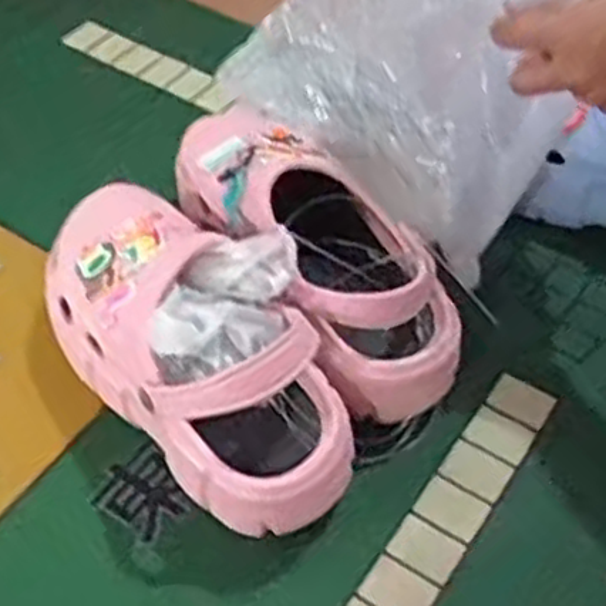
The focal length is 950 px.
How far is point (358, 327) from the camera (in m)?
0.574
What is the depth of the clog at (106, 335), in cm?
57.9
